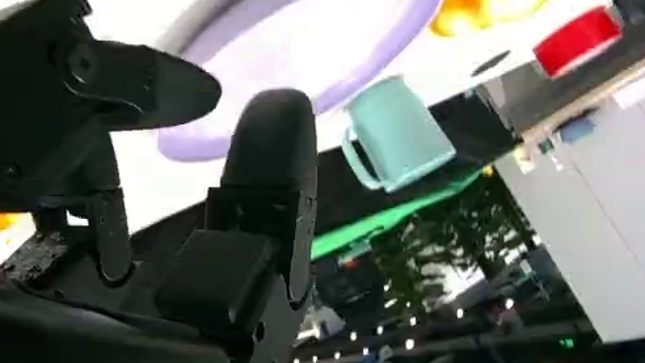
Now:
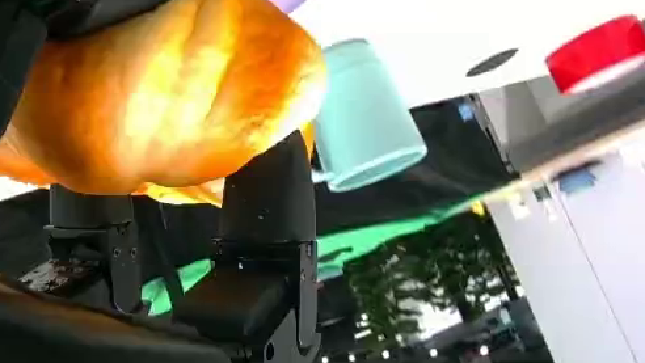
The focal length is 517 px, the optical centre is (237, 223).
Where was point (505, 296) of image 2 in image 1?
[523, 247]
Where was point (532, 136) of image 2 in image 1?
[528, 94]
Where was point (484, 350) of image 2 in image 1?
[510, 303]
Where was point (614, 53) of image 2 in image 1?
[589, 39]
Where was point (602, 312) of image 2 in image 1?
[618, 250]
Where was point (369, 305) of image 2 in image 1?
[392, 276]
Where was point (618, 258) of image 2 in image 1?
[626, 198]
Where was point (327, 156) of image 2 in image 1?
[381, 169]
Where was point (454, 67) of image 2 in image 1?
[460, 73]
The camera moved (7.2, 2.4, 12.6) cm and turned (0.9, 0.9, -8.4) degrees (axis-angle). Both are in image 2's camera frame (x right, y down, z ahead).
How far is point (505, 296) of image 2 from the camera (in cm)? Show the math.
Same point in image 1: (523, 247)
Lens distortion: small
With the camera's turn undone = (523, 247) rotated by (-0.9, -0.9, 8.4) degrees = (506, 296)
Parallax in x = 506 − 505 = 1 px, too small to triangulate
Depth by eye ≈ 384.9 cm
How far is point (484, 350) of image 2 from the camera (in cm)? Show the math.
Same point in image 1: (510, 303)
Lens distortion: small
With the camera's turn undone = (510, 303) rotated by (-0.9, -0.9, 8.4) degrees = (485, 349)
Parallax in x = 485 − 484 = 1 px, too small to triangulate
Depth by eye ≈ 423.8 cm
